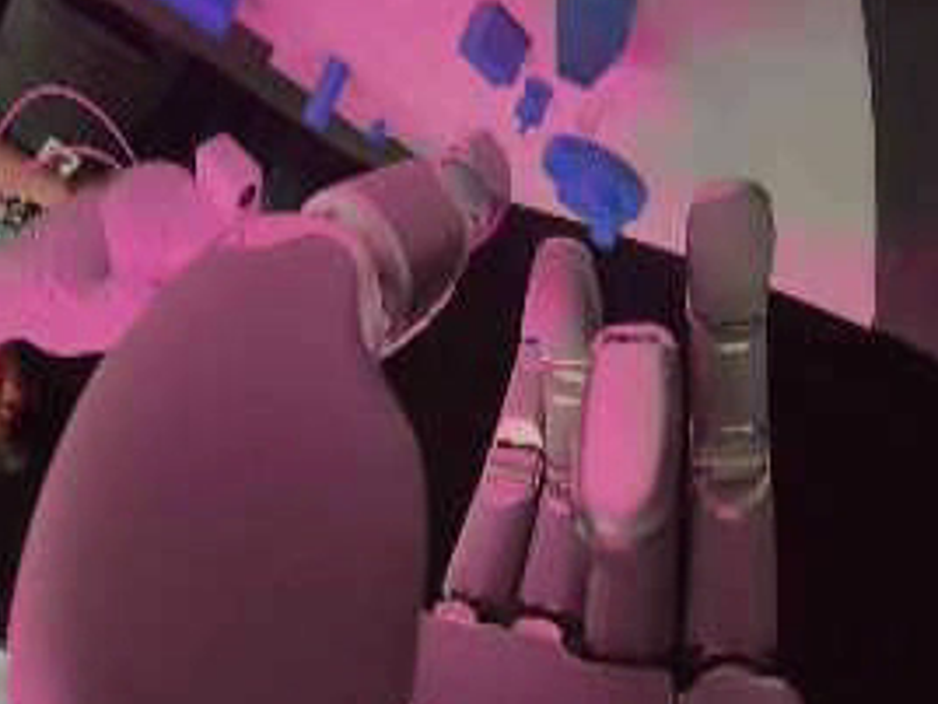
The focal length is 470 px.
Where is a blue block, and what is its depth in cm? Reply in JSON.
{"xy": [491, 43], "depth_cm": 14.9}
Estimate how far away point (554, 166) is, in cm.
23.1
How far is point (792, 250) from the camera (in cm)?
16.9
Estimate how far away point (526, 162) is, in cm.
27.7
